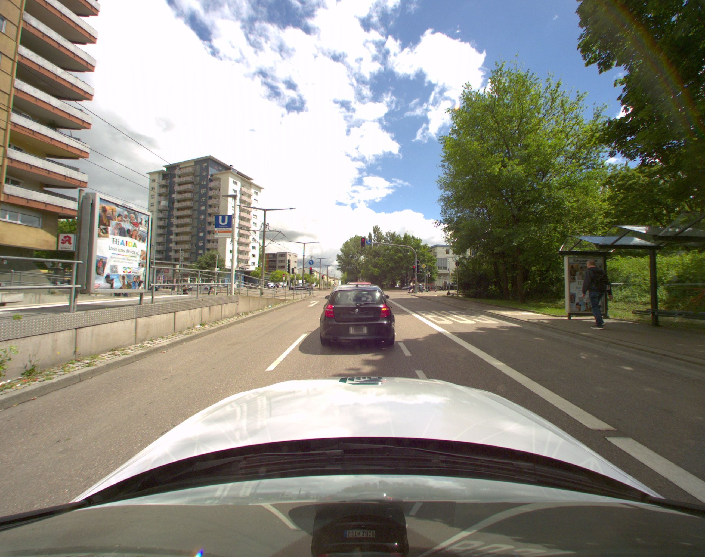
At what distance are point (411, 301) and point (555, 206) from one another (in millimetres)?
9974

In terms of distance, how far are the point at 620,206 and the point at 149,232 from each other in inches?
1363

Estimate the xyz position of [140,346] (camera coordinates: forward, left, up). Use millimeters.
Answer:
(5676, 4673, -1468)

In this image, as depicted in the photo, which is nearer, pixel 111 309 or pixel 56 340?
pixel 56 340

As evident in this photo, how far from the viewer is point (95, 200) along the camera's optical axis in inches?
195

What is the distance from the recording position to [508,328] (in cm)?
817

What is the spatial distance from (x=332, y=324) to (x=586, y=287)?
23.7ft

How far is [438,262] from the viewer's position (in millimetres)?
62159

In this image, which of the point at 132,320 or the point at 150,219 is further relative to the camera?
the point at 150,219

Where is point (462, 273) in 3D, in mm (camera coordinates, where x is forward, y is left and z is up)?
(22377, -8903, 317)

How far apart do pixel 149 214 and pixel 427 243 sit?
56.0 m

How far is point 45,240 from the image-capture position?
73.5 ft

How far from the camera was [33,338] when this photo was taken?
13.0ft

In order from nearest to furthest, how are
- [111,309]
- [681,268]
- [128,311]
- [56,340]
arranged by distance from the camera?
[56,340], [111,309], [128,311], [681,268]

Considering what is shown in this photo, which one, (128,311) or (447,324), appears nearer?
(128,311)

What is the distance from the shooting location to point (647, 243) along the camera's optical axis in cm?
789

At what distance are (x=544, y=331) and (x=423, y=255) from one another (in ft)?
165

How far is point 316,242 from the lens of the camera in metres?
53.8

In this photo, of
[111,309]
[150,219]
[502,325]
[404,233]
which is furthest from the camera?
[404,233]

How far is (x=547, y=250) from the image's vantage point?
1574 centimetres

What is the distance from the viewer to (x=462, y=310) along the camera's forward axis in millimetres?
13288

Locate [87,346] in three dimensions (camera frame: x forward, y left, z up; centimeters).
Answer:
(479, 491, -125)

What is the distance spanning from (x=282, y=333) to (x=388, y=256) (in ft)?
174
